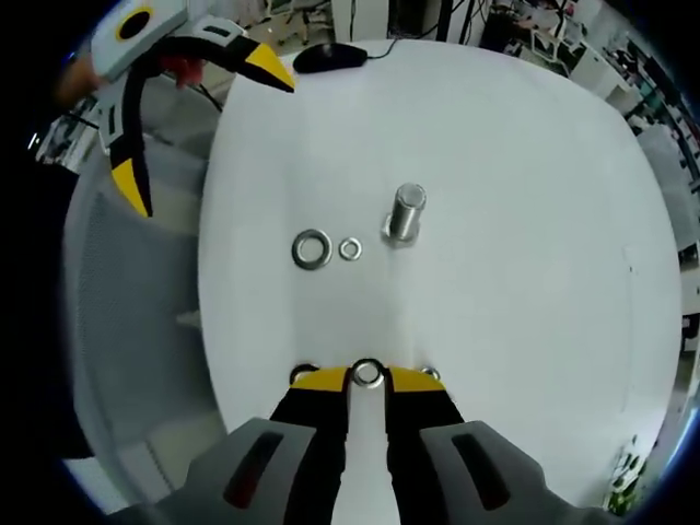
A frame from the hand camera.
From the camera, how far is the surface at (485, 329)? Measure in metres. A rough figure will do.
Around 0.18 meters.
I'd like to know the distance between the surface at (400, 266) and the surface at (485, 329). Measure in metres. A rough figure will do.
About 0.09 meters.
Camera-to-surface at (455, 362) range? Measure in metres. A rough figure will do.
Its depth is about 0.17 meters.
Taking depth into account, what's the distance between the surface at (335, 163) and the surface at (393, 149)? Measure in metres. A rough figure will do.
About 0.06 meters, straight-line.
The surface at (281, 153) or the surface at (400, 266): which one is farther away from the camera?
The surface at (281, 153) is the more distant one.
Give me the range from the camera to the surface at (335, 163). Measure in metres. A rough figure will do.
Roughly 0.21 meters from the viewpoint.
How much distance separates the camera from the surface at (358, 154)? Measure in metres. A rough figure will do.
Looks like 0.21 meters.
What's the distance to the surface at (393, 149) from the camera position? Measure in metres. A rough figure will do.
The depth is 0.21 meters.
